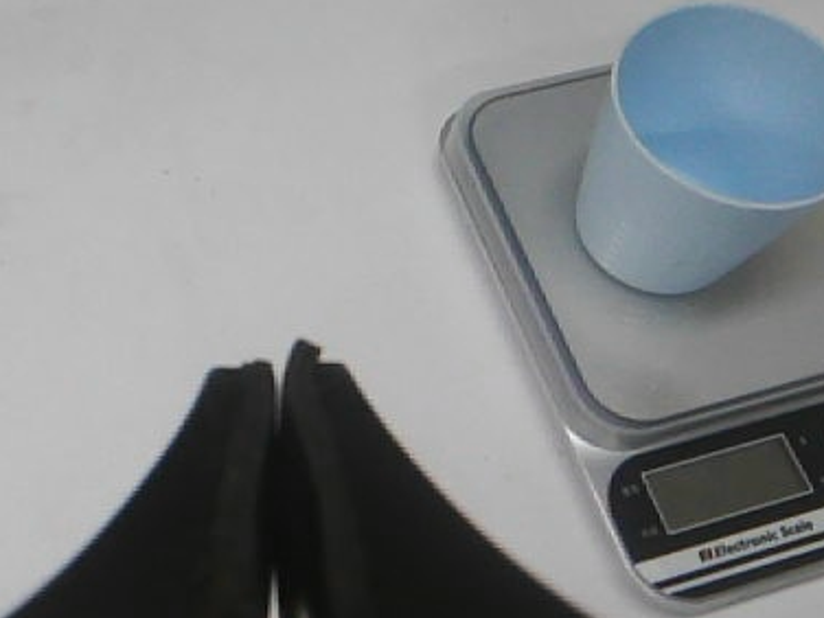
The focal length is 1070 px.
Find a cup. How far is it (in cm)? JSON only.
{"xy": [728, 128], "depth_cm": 36.3}
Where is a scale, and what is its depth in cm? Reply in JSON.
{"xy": [772, 421], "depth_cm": 37.8}
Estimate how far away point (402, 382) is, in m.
0.401
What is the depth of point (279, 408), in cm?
12.0
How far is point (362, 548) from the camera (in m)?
0.080
